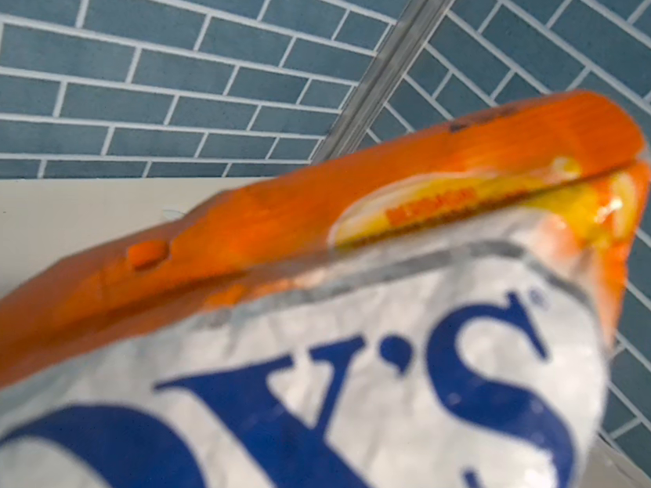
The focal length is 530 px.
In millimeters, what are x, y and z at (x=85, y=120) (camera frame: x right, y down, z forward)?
(-225, -106, 467)

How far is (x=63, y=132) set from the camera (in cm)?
45.9

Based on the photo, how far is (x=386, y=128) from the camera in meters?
0.749

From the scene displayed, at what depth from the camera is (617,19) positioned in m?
0.597

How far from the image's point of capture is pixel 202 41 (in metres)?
0.502

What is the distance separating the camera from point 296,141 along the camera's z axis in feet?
2.379

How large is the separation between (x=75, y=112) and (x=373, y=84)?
0.404 m

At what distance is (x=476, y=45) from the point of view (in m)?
0.675

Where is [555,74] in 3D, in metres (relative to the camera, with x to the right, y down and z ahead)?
(0.236, -0.163, 0.628)

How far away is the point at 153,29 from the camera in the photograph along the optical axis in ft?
1.494

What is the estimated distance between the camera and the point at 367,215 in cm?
7.5

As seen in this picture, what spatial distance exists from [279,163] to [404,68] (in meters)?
0.195

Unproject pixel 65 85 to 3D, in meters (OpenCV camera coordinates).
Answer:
(-0.224, -0.126, 0.430)

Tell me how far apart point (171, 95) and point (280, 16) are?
0.134 metres

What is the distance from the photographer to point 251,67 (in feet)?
1.875
